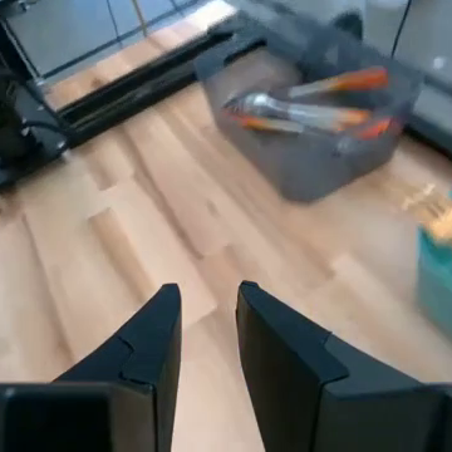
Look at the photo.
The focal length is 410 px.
**I want to know the distance between the gripper fingertips and the gold fork at (437, 211). Measure in cm. Format: JSON**
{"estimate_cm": 22.5}

